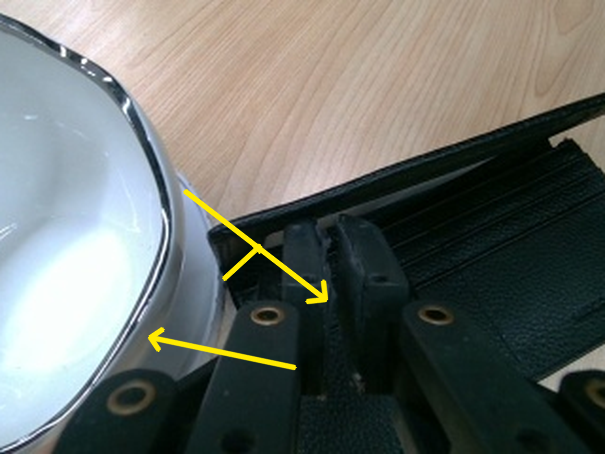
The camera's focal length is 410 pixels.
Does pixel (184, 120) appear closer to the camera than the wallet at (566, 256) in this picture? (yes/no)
no
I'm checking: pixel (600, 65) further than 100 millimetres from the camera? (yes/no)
yes
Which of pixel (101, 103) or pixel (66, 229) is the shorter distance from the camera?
pixel (101, 103)
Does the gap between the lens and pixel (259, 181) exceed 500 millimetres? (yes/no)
no
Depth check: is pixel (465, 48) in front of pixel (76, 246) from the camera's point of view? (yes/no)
no
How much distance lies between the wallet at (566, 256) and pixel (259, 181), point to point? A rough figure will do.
Best guess: 147 millimetres.
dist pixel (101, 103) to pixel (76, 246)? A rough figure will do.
That's roughly 74 millimetres.
